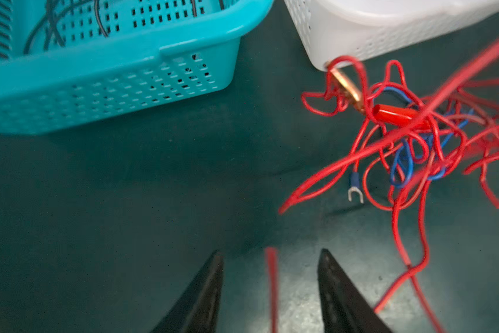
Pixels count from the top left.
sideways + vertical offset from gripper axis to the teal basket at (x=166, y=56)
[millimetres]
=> The in-plane displacement from the gripper axis to the teal basket at (x=166, y=56) amounts to 46 millimetres left and 83 millimetres up.
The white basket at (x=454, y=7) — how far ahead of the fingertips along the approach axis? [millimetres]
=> About 50 millimetres along the axis.
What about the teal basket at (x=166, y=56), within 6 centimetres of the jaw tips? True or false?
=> False
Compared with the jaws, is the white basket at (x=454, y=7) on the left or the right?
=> Going by the photo, right.
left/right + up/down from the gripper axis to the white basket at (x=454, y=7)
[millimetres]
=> It's 91 millimetres right and 103 millimetres up in the gripper's frame.
